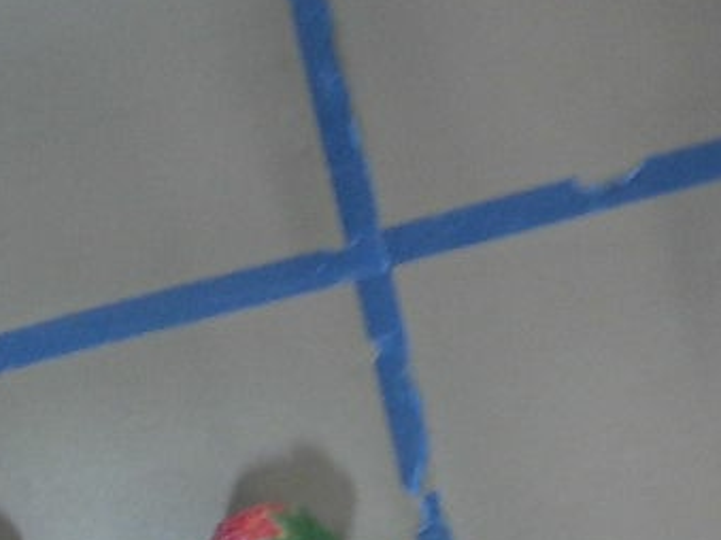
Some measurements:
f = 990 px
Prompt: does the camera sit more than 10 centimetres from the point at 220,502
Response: Yep

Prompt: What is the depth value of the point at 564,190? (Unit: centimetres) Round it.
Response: Roughly 25 centimetres

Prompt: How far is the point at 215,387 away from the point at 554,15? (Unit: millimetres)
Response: Roughly 125 millimetres

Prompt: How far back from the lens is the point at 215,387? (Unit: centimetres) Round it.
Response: Roughly 25 centimetres

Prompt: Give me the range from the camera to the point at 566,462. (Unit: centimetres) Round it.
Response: Roughly 26 centimetres

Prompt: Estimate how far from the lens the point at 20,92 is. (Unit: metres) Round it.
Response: Roughly 0.25 metres

